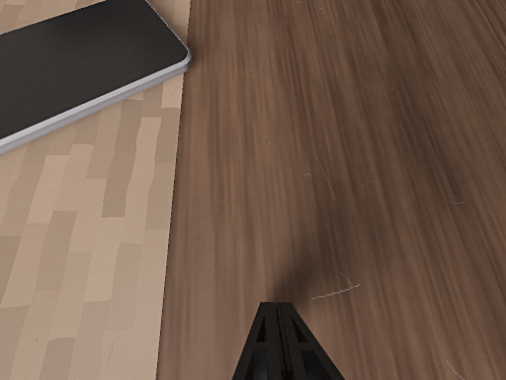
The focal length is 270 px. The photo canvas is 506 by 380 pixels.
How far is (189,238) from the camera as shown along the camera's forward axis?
131 millimetres

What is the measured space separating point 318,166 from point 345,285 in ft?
0.206

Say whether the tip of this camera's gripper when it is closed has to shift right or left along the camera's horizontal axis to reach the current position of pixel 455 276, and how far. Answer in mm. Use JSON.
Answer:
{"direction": "right", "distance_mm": 90}

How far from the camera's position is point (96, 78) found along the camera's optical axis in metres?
0.152

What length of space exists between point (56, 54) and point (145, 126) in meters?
0.067

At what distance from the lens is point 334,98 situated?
0.570 ft

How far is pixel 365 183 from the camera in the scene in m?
0.151

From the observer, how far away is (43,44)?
0.520 ft

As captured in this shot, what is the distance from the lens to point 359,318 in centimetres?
12.3

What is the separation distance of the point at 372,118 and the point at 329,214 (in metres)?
0.072

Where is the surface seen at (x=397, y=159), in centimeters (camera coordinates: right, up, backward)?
(8.4, 1.8, -15.9)

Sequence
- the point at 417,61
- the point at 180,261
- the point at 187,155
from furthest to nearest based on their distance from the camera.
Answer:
the point at 417,61, the point at 187,155, the point at 180,261

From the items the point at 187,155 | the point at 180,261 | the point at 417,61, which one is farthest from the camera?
the point at 417,61

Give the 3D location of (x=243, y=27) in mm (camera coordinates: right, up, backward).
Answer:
(-7, 114, -193)

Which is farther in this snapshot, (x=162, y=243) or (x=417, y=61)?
(x=417, y=61)

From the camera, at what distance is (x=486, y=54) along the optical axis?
0.668ft

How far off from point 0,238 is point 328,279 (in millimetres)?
150

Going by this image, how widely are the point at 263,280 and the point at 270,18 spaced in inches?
7.14

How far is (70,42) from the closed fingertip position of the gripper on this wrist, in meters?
0.188

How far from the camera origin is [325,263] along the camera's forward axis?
132 mm

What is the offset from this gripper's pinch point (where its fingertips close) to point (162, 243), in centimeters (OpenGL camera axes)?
(-5.2, 2.8, -1.2)

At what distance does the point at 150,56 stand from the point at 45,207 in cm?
10.0

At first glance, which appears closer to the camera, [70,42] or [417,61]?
[70,42]

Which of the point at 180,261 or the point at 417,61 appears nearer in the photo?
the point at 180,261

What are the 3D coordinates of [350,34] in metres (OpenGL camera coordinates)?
(0.071, 0.112, -0.199)

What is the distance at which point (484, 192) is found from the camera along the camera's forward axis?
0.510 ft
